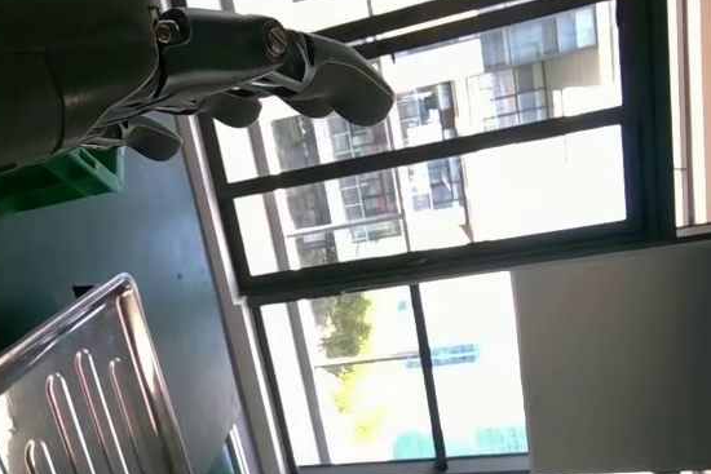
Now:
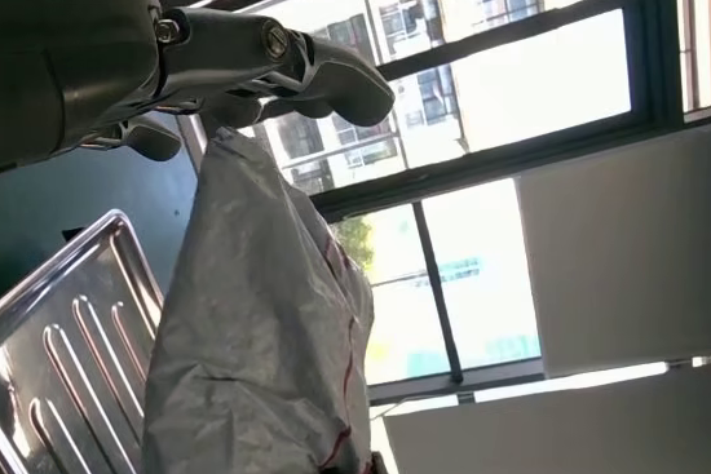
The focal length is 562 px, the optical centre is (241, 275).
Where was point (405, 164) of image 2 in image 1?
[407, 246]
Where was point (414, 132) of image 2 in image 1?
[419, 215]
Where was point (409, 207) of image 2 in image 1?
[406, 288]
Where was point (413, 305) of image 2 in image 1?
[404, 386]
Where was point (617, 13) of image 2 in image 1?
[616, 129]
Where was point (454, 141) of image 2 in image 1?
[458, 227]
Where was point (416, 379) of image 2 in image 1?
[401, 462]
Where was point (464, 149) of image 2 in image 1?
[467, 236]
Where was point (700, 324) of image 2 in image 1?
[689, 439]
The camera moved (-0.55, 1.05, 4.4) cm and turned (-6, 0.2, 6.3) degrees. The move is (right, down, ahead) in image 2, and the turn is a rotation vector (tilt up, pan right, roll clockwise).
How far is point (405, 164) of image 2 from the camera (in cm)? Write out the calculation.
Match in image 1: (407, 246)
Lens distortion: small
Corrected for the turn = (407, 246) rotated by (6, -0.2, -6.3) degrees = (399, 168)
Parallax in x = 399 − 405 = -6 px, too small to triangulate
Depth by eye ≈ 224.6 cm
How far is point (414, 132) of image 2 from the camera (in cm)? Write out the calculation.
Match in image 1: (419, 215)
Lens distortion: small
Corrected for the turn = (419, 215) rotated by (6, -0.2, -6.3) degrees = (409, 135)
Parallax in x = 409 − 414 = -5 px, too small to triangulate
Depth by eye ≈ 219.2 cm
